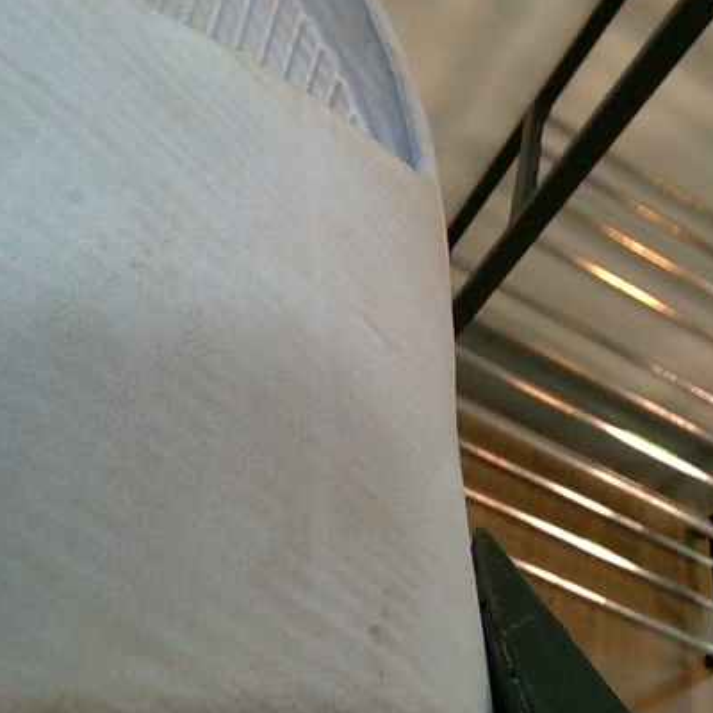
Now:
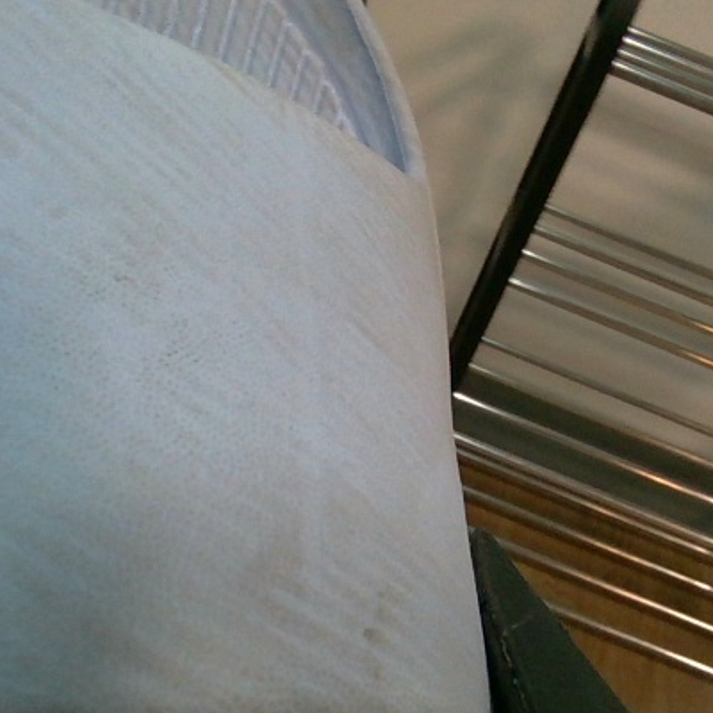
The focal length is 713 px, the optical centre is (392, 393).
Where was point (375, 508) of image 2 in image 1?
moved
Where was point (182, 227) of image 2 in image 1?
moved
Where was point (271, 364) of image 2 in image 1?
moved
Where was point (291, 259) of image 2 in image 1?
moved
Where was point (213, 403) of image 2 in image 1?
moved
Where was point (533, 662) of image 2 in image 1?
on the gripper
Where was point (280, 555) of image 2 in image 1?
moved
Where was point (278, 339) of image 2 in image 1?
moved
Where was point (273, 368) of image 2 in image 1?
moved
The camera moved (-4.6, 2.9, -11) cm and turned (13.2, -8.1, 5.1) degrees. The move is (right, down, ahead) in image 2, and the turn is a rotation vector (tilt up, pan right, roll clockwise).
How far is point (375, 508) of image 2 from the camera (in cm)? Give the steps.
In image 1: it moved, so can't triangulate
Depth: about 6.7 cm
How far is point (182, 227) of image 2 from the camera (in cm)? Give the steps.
In image 1: it moved, so can't triangulate
Depth: about 6.5 cm
